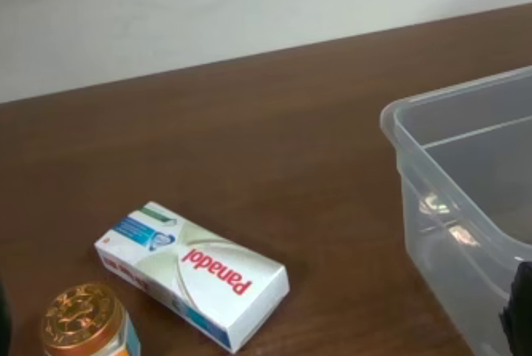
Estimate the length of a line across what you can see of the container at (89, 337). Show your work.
Physical size ≈ 4.0 cm
Edges: (45, 349), (131, 325)
Apparent size = √((131 - 45)² + (349 - 325)²) = 89 px
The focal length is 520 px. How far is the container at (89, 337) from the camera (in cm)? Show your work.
Depth = focal length × physical size / apparent size = 520 × 4.0 / 89 = 23.4 cm
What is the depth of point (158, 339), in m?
0.30
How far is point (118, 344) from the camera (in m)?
0.25
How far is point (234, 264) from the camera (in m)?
0.30
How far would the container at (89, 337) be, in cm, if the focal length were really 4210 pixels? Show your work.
Depth = focal length × physical size / apparent size = 4210 × 4.0 / 89 = 189.2 cm
